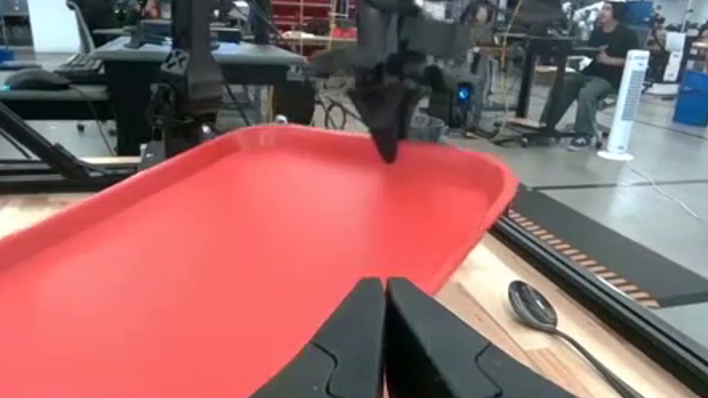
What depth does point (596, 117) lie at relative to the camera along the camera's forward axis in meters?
4.501

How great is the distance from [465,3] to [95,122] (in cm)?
89.5

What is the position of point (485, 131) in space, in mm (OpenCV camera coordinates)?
(1153, -591, 4667)

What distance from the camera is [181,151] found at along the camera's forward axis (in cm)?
72.5

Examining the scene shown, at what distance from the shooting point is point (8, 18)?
4.258 m

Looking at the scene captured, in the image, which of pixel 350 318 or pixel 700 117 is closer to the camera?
pixel 350 318

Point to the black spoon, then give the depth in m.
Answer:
(545,314), 0.444 m

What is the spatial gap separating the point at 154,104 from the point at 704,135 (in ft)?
18.779

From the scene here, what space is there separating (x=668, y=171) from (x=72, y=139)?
410.8 cm

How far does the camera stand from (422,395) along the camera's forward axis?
7.4 centimetres

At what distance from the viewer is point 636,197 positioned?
3380 mm

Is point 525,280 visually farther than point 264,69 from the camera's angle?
No

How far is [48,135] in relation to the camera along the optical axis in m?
1.017

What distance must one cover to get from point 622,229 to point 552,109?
193.2 cm

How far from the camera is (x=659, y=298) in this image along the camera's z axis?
7.218ft

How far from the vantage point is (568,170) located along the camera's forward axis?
3903mm

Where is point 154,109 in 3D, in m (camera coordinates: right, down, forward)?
(-0.278, -0.124, 0.713)

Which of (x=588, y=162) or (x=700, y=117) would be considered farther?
(x=700, y=117)
